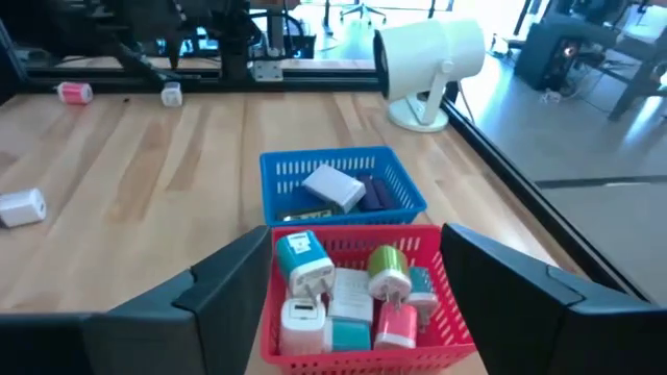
1. I want to know how far the white block seen at (x=334, y=188) is from the camera.
A. 7 inches
B. 30 inches
C. 14 inches
C.
2. Is the closest approach of the TCP's axis to the white block seen at (x=334, y=188) within 2 inches?
A. Yes
B. No
B.
